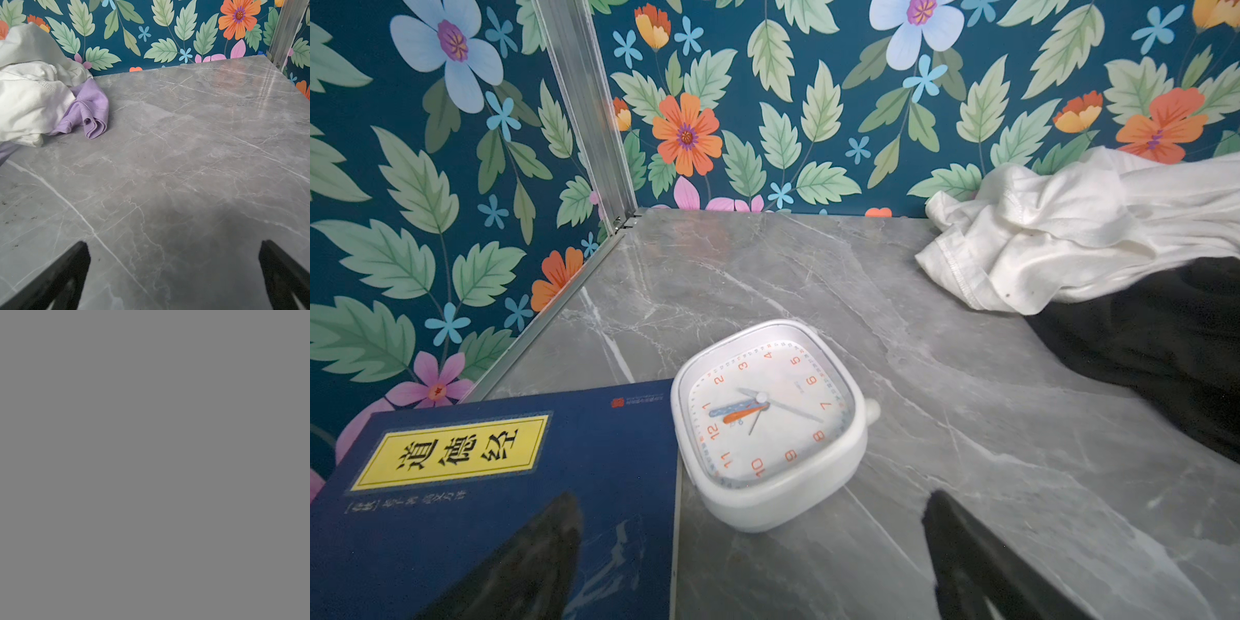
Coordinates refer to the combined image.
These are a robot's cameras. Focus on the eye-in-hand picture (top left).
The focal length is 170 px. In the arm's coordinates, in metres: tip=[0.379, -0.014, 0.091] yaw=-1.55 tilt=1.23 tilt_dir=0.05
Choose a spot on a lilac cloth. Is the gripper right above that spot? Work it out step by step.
Lilac cloth: at (88, 107)
Going straight down, the gripper lands at: (179, 277)
Offset right in the picture ≈ -0.129 m
Offset up in the picture ≈ 0.200 m
Picture right, in the arm's axes = (cos(yaw), sin(yaw)) = (cos(-1.55), sin(-1.55)) = (0.021, -1.000)
Picture up, in the arm's axes = (-sin(yaw), cos(yaw)) = (1.000, 0.021)
Move = offset right × picture right + offset up × picture up = -0.129 × (0.021, -1.000) + 0.200 × (1.000, 0.021) = (0.197, 0.133) m
Goal = tip + move = (0.379, -0.014) + (0.197, 0.133) = (0.576, 0.119) m
Length of the move = √(0.197² + 0.133²) = 0.238 m
Lined up (within 0.02 m)? 0.238 ≥ 0.02, so no
